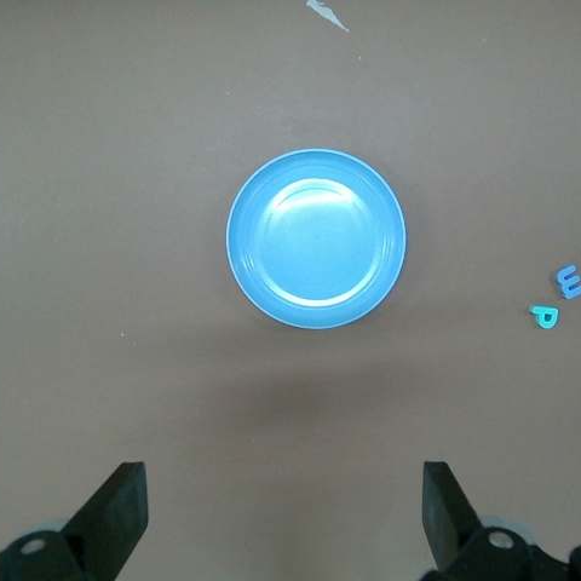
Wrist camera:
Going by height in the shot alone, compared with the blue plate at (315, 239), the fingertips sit lower.
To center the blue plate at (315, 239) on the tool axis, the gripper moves 1 cm right and 9 cm up.
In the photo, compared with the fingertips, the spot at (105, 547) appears lower.
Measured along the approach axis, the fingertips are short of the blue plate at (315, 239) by 38 cm.
